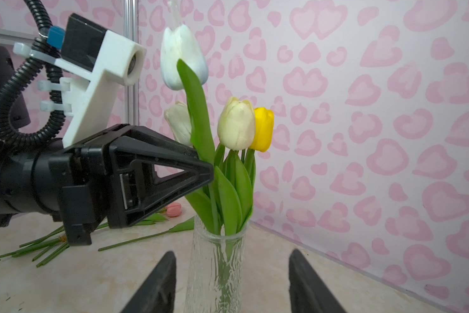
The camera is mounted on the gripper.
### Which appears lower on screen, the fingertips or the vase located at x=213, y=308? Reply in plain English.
The vase located at x=213, y=308 is lower in the image.

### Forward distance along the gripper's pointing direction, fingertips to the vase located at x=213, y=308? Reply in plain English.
Approximately 78 mm.

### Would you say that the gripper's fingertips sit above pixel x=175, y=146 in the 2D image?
No.

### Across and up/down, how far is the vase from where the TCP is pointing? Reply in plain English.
20 mm left and 188 mm down, roughly.

